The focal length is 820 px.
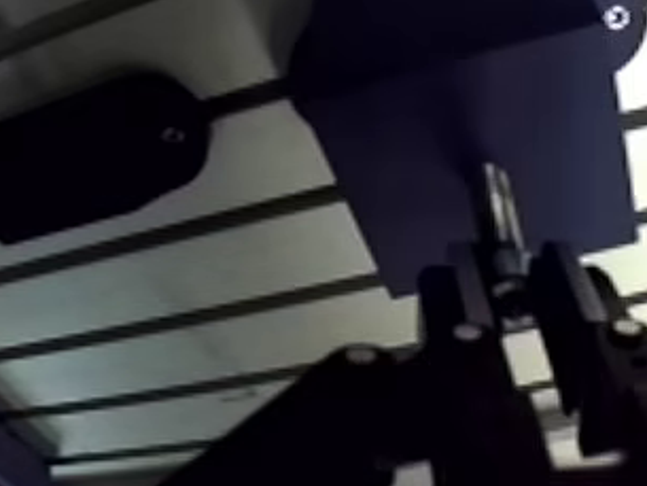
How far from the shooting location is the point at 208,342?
0.374 metres

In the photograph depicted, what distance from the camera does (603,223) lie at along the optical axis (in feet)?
0.706

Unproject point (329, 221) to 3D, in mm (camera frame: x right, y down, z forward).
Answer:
(3, -8, 316)

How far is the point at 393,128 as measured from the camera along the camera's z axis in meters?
0.196

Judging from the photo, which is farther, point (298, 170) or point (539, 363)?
point (539, 363)

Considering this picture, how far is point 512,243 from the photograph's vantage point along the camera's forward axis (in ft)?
0.608

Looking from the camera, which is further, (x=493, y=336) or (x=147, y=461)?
(x=147, y=461)

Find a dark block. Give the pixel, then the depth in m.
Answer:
(459,64), 0.183 m

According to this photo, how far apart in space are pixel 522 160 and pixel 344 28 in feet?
0.191

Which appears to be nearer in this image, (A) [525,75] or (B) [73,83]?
(A) [525,75]

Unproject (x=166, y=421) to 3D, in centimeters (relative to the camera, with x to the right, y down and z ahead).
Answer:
(-8.4, 9.6, 42.4)

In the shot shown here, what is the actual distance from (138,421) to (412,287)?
243mm

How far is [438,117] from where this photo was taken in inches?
7.62

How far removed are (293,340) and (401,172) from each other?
0.585ft

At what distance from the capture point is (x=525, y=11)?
0.186 meters

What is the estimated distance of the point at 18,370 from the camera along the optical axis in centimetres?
40.1

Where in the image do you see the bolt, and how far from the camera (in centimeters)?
(497,206), 19.2 centimeters

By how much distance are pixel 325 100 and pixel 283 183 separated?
4.46 inches

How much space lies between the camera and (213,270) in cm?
33.9
